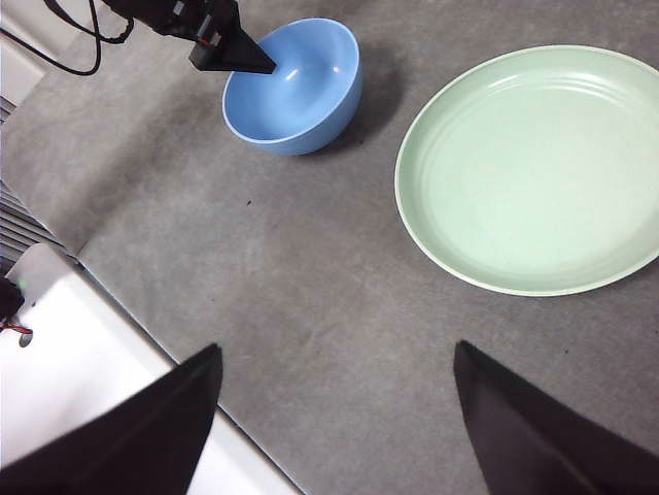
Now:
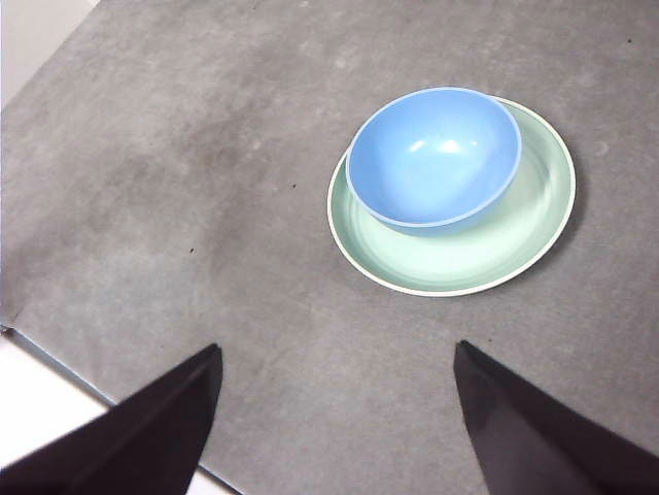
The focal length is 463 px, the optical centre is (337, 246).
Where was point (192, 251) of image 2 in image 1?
[249, 203]
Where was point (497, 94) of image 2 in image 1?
[620, 49]
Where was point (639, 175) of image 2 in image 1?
out of view
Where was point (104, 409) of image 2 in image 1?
[154, 354]
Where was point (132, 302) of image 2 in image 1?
[187, 250]
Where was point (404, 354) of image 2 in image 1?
hidden
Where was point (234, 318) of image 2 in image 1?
[284, 281]
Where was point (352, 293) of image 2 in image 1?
[412, 272]
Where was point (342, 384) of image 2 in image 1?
[390, 371]
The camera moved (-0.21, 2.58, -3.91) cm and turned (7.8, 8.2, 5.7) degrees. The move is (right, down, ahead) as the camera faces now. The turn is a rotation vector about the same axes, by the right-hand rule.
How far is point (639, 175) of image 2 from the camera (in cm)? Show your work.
Match in image 1: out of view, so can't triangulate
Depth by eye ≈ 36.6 cm
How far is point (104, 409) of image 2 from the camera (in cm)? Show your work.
Match in image 1: (154, 354)
Lens distortion: small
With the camera's turn undone = (154, 354) rotated by (-7.8, -8.2, -5.7) degrees = (78, 457)
Parallax in y = 457 - 409 = 48 px
Pixels from centre = 457 - 246 = 211 px
Depth = (focal length · move down - pixels from centre · move ahead) / parallax = (463 · 2.58 - 211 · (-3.91)) / 48 = (1194.54 - (-825.01)) / 48 = 2019.55 / 48 = 42.1 cm
